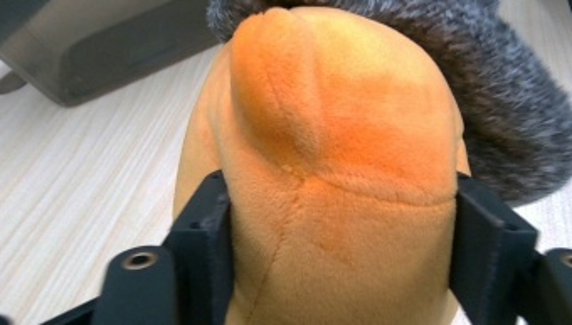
Would the orange plush toy near <325, 187> be farther from the viewpoint than the spot at <156, 102>? (Y/N) N
The spot at <26, 134> is how far from the camera? [mm] roughly 335 millimetres
Tell me the distance between the orange plush toy near <325, 187> and the spot at <26, 134>. [mm] roughly 357 millimetres
Is the spot at <268, 52> less than 150 millimetres out from the lens? (Y/N) Y
How far is the spot at <300, 127> from where the picture was taken? [mm] roughly 72 millimetres
From the camera, how far is the spot at <438, 91>? [mm] roughly 79 millimetres
what's the real distance the spot at <288, 22> to the spot at <156, 102>
[mm] roughly 267 millimetres
